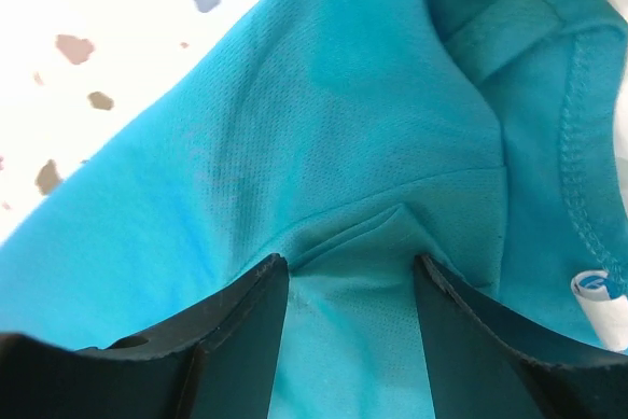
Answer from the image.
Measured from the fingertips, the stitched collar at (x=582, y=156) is 7.9 centimeters away.
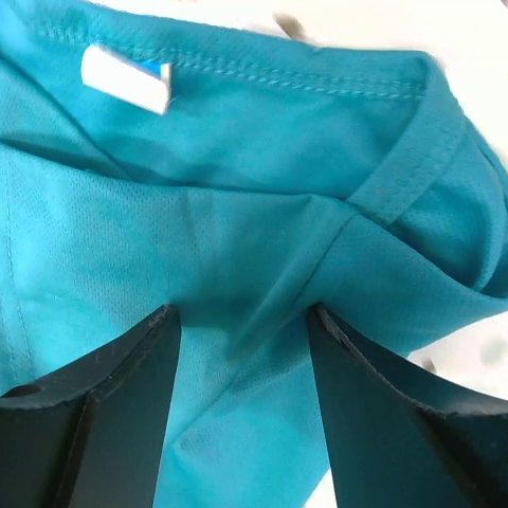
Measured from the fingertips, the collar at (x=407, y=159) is 7.4 centimeters away.
